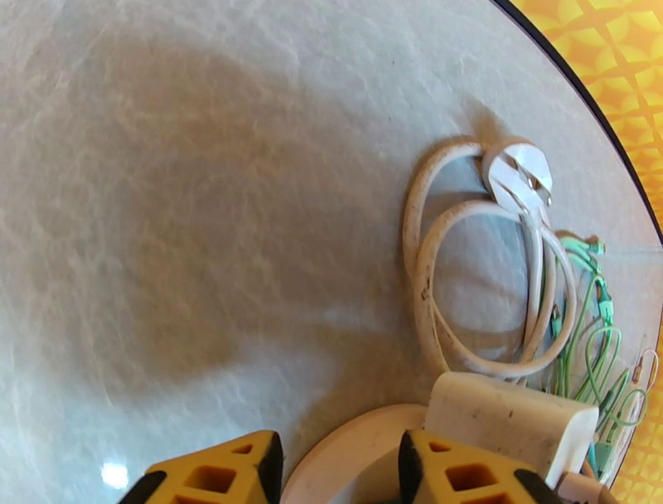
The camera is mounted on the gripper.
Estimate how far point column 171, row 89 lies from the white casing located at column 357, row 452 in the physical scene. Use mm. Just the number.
151
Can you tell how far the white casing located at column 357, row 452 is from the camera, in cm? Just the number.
12.1
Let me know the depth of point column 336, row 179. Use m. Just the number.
0.128
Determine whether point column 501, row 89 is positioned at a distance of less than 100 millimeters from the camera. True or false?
False
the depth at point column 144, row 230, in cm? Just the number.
9.9
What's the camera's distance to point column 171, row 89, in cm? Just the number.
9.9
